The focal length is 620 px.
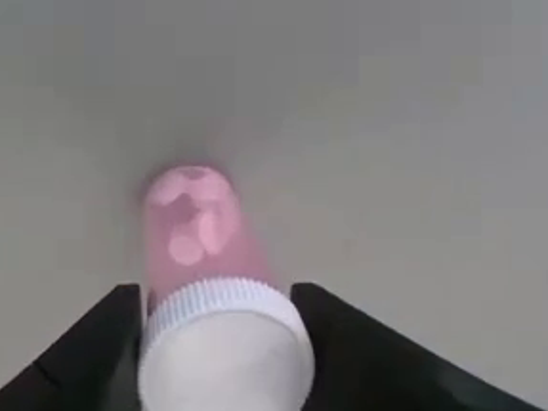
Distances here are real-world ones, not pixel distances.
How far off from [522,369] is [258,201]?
0.279 ft

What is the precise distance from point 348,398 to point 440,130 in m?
0.074

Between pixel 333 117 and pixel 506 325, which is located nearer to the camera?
pixel 333 117

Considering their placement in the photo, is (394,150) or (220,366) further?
(394,150)

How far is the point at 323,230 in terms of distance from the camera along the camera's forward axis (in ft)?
0.494

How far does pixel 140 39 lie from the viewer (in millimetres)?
127

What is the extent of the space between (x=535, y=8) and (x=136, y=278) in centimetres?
10.5

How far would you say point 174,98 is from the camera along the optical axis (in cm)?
13.3

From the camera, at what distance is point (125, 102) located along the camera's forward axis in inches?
5.23

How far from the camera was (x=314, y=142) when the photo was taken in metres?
0.141

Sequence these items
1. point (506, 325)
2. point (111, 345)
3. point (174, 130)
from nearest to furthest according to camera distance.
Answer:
point (111, 345)
point (174, 130)
point (506, 325)

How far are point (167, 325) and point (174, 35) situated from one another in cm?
6.9

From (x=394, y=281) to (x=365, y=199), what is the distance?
0.078 ft

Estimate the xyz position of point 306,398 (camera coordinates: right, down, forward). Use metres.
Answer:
(0.005, 0.031, 0.101)

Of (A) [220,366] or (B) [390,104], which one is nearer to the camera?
(A) [220,366]

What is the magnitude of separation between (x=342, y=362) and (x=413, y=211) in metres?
0.068

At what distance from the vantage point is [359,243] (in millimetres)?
153

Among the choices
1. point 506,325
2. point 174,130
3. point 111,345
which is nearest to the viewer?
point 111,345

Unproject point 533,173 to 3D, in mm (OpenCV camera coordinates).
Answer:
(57, -7, 148)

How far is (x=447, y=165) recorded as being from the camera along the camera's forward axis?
0.478 feet

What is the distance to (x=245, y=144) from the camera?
0.459ft

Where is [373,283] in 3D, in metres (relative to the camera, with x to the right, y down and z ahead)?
(0.024, 0.019, 0.158)

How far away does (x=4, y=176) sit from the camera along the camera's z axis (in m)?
0.138
